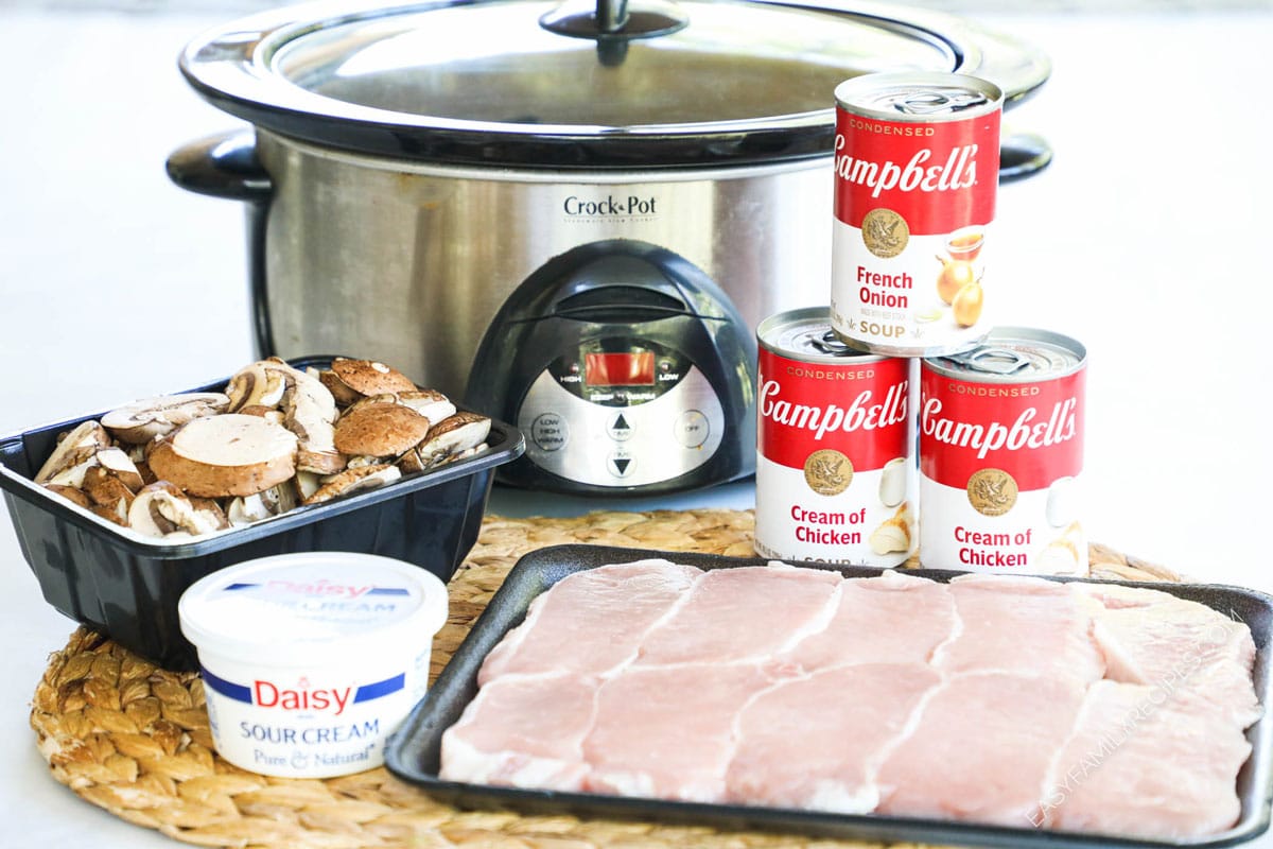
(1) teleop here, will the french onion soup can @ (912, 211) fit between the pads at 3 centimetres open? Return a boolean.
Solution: False
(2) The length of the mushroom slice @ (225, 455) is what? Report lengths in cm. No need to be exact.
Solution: 6 centimetres.
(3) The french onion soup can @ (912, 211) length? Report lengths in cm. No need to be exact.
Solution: 11 centimetres.
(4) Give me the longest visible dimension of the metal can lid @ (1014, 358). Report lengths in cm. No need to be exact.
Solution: 7 centimetres.
